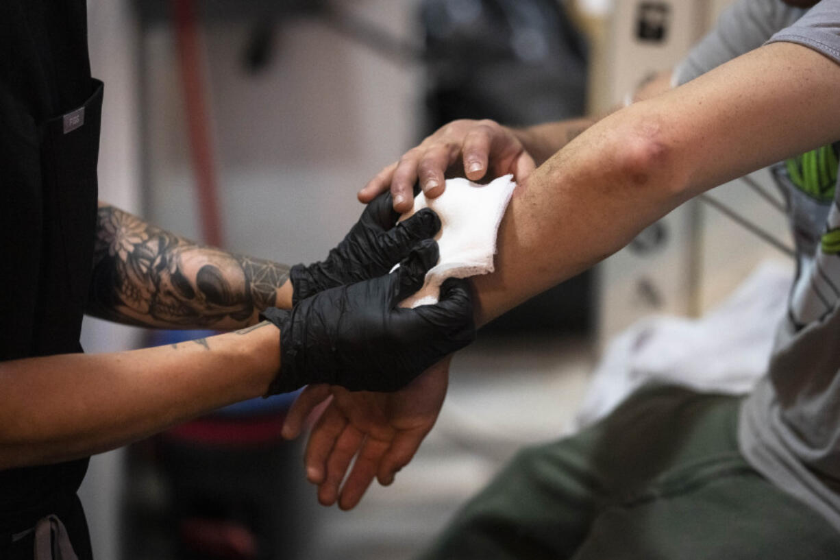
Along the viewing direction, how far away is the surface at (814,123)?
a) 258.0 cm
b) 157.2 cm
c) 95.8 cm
c
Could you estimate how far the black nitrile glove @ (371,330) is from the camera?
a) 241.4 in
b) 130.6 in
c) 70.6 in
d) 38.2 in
d
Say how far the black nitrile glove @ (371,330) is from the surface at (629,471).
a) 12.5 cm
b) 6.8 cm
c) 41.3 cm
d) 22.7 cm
c
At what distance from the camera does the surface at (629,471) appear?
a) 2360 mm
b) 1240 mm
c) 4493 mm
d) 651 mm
b
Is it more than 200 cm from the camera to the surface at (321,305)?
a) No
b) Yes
a
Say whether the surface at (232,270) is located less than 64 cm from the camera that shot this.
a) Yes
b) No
b
